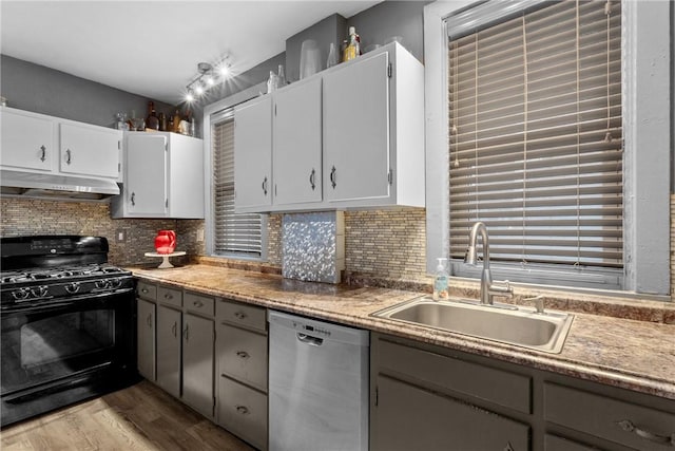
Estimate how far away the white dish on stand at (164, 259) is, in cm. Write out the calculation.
Edges: (144, 255), (186, 254)
Actual size ≈ 40.8 cm
Apparent size = sqrt((186 - 144)^2 + (255 - 254)^2) = 42 px
Focal length ≈ 340 px
Distance from the camera = focal length * actual size / apparent size = 340 * 40.8 / 42 = 330.3 cm
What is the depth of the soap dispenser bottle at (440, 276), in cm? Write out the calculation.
Edges: (441, 257), (440, 299)
Actual size ≈ 23.0 cm
Apparent size = sqrt((441 - 440)^2 + (299 - 257)^2) = 42 px
Distance from the camera = focal length * actual size / apparent size = 340 * 23.0 / 42 = 186.2 cm
